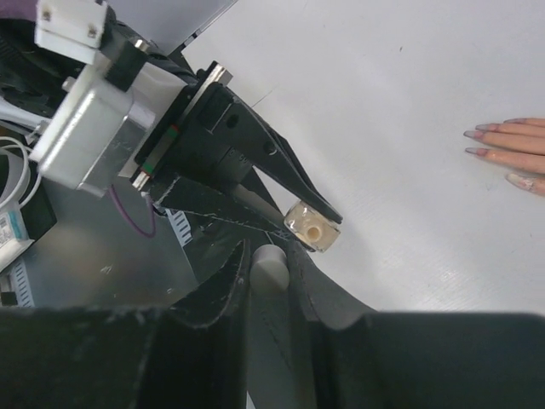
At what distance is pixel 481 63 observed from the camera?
419mm

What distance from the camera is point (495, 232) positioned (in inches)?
14.79

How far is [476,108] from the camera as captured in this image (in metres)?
0.410

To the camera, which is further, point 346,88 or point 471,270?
point 346,88

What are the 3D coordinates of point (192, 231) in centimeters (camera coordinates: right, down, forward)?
(-12.9, 3.5, 52.5)

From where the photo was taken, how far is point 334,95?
1.598 feet

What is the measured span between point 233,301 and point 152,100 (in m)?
0.116

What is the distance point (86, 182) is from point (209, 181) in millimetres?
75

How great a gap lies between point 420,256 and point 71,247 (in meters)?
0.598

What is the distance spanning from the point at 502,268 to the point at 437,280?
0.069m

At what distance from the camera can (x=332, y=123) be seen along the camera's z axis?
0.479 m

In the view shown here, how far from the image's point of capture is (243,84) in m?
0.553

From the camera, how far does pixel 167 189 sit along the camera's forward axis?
0.553ft

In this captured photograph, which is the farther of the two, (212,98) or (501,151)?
(501,151)

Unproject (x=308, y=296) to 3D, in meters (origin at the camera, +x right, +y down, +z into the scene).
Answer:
(0.009, 0.023, 0.086)

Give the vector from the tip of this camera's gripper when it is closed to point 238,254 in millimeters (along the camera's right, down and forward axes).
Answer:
(-11, -1, -26)

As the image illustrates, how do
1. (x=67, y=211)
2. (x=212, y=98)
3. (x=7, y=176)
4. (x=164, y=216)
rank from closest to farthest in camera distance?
1. (x=212, y=98)
2. (x=164, y=216)
3. (x=67, y=211)
4. (x=7, y=176)

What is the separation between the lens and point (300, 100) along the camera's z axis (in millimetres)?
506

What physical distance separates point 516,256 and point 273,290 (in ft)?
1.177

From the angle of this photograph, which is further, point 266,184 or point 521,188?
point 266,184

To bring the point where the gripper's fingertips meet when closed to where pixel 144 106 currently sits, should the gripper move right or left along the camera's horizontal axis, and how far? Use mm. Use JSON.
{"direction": "left", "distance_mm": 46}

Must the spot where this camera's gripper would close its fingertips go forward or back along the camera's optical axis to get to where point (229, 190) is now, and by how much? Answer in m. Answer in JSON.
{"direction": "forward", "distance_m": 0.054}

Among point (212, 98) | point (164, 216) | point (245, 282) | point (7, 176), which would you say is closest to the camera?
point (245, 282)

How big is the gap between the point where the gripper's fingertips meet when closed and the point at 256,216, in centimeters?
6.2

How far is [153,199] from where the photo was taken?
0.171 metres

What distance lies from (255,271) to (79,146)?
0.076m

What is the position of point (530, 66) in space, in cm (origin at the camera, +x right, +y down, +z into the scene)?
(31.1, -17.1, 39.7)
